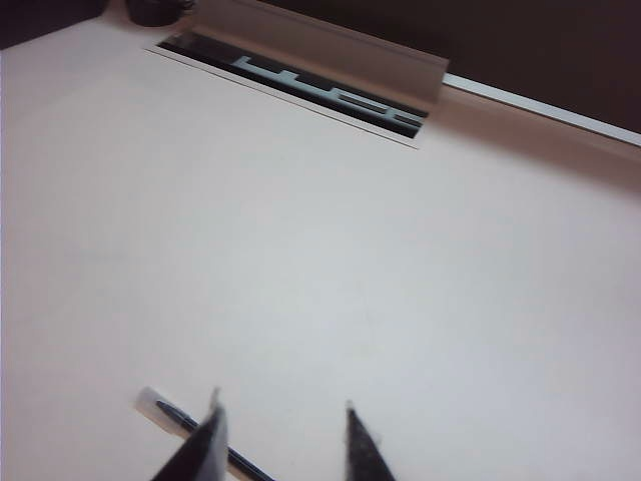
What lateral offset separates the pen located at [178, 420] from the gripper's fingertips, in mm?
89 millimeters left, approximately.
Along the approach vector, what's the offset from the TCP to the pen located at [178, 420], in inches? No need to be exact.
5 inches in the pointing direction.
